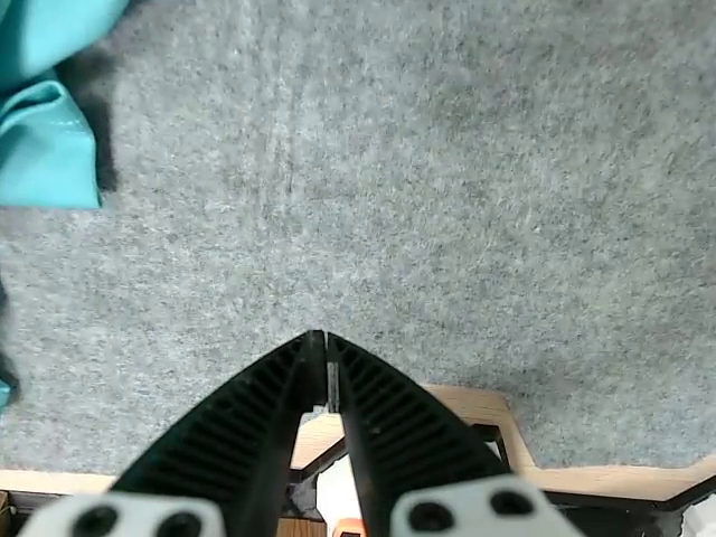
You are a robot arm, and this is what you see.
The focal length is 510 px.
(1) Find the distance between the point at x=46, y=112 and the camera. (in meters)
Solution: around 0.150 meters
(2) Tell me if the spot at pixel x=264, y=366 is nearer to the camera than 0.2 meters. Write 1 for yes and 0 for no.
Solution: 1
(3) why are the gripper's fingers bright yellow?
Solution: they aren't, they're black.
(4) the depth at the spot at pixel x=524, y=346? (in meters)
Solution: around 0.234 meters
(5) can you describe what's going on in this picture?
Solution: a black ribbed gripper points in from the bottom over a mostly bare, fuzzy grey surface. some teal fabric is bunched up at the top left, with a bit more at the left edge. along the bottom there's a light wooden edge with some black, white and orange things partly hidden behind the gripper.
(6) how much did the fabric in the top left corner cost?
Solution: i can't tell what it cost from a photo.
